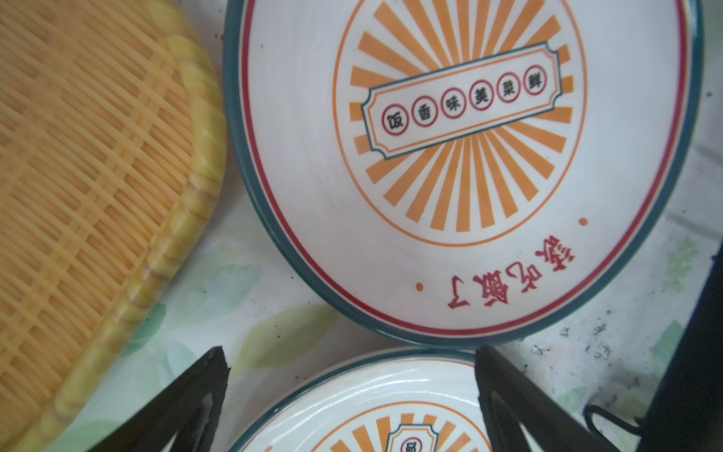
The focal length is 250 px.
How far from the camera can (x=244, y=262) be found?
0.386 feet

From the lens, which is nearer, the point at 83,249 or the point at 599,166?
the point at 83,249

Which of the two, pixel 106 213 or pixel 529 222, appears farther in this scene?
pixel 529 222

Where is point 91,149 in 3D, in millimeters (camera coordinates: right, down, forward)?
(-94, -23, 92)

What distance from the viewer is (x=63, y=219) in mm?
94

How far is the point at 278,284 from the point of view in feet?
0.399

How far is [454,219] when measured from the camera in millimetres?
126

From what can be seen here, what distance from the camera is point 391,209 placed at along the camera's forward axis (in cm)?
12.1

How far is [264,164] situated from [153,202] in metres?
0.041

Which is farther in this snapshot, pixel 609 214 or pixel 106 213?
pixel 609 214

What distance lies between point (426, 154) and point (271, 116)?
7.0cm

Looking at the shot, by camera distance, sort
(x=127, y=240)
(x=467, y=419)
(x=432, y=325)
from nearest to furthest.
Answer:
(x=127, y=240) < (x=432, y=325) < (x=467, y=419)

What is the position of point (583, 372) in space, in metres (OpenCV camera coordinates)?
(0.143, 0.090, 0.157)

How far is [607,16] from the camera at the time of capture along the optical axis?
0.384 feet

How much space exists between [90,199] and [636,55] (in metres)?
0.239

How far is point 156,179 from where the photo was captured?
0.297 ft

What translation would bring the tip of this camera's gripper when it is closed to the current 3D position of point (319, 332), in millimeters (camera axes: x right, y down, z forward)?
(-16, 4, 34)

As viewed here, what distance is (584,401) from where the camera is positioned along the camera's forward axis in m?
0.161

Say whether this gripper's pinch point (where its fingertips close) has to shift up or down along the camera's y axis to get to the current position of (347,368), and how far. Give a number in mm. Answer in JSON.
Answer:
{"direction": "down", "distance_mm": 18}

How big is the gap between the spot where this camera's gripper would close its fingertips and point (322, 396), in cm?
4.5

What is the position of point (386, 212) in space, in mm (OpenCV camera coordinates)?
(16, -2, 122)

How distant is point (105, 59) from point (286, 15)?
0.206ft

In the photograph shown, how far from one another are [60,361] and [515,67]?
22.1 cm

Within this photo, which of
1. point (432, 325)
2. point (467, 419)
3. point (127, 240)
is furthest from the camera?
point (467, 419)

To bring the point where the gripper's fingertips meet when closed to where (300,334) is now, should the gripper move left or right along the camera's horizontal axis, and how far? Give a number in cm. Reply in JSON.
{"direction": "left", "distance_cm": 2.5}

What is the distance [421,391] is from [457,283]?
0.059 metres

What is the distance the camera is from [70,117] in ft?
0.296
